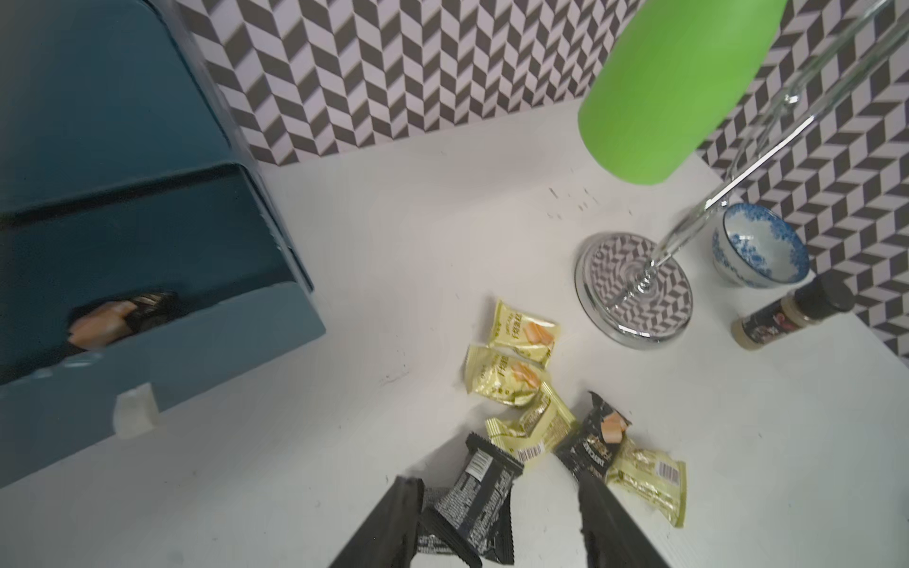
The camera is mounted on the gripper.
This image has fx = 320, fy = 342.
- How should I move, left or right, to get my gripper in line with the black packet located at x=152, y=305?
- left
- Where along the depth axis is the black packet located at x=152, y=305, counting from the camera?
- 26.2cm
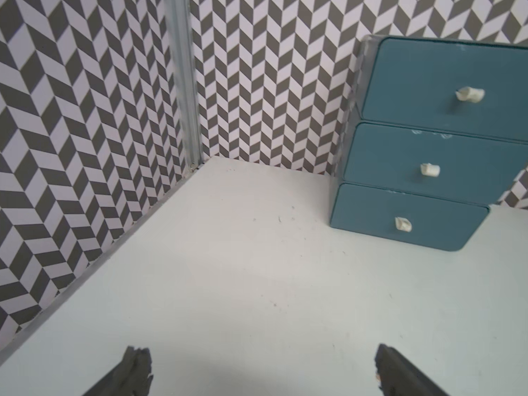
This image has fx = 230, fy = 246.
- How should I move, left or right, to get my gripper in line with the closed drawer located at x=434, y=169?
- right
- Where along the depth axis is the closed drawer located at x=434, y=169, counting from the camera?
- 27.8cm
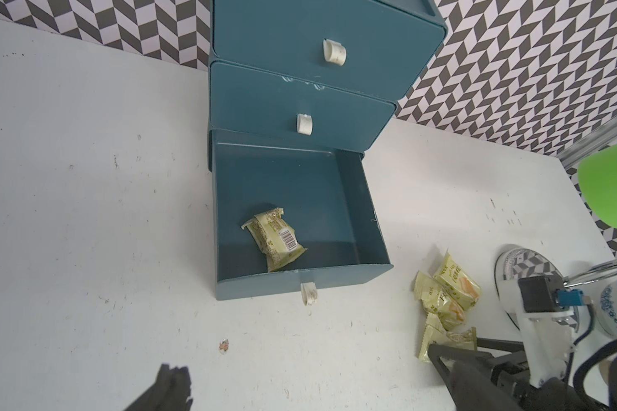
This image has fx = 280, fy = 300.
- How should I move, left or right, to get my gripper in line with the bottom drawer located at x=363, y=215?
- right
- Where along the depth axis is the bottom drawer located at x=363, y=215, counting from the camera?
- 36.6cm
